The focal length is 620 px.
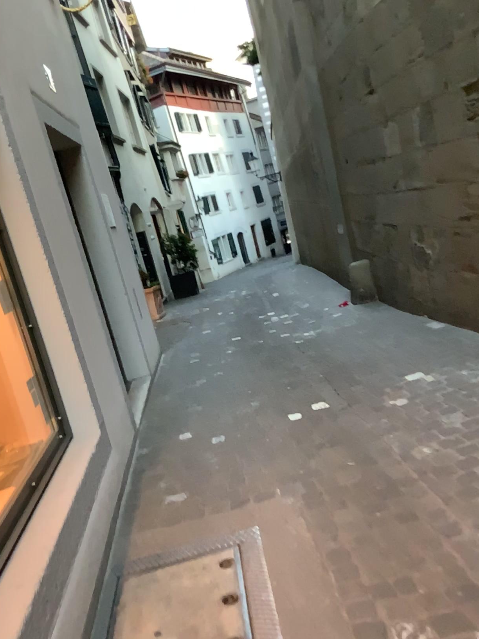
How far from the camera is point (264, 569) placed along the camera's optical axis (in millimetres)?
2275

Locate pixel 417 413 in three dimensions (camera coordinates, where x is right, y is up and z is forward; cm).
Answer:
(96, -51, 339)

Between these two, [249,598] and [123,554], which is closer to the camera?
[249,598]

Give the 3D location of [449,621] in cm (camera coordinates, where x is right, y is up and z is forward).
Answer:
(61, -88, 184)

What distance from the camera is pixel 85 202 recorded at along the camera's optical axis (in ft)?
15.0

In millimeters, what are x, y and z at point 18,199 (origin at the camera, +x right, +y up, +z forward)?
(-1046, 568, 2907)

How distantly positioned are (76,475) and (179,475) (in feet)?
2.60

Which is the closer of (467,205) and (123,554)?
(123,554)

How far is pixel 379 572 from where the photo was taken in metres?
2.13

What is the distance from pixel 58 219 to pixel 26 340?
77cm

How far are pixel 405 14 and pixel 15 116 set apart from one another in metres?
2.96

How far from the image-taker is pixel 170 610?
7.11ft

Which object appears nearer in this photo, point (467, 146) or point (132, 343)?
point (467, 146)

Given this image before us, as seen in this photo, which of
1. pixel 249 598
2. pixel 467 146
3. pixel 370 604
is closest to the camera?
pixel 370 604

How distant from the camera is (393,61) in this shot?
4816 millimetres

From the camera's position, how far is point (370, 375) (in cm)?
423

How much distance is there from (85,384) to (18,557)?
1.30 metres

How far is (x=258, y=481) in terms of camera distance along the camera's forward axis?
302 cm

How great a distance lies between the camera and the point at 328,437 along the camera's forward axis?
337 centimetres

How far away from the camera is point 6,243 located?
294 cm

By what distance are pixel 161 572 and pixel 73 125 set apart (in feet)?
11.6

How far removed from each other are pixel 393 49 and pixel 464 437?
3.20 m

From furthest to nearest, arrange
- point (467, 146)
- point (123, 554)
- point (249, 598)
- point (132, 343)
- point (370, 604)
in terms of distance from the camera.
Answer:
1. point (132, 343)
2. point (467, 146)
3. point (123, 554)
4. point (249, 598)
5. point (370, 604)
